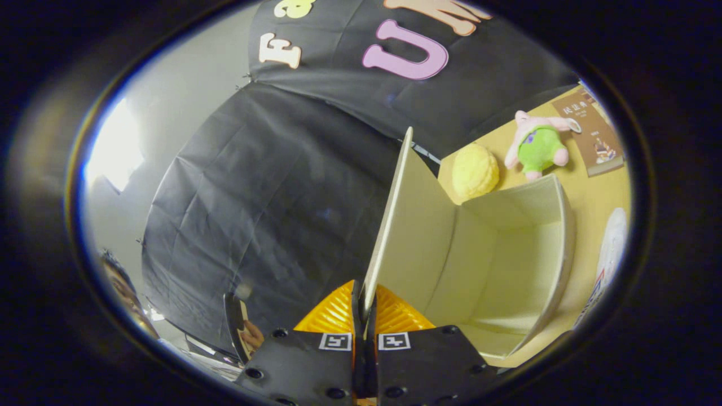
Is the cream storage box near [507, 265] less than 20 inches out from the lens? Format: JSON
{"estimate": true}
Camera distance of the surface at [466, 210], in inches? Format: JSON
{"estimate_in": 12.0}
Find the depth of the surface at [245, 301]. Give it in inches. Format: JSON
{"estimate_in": 22.1}
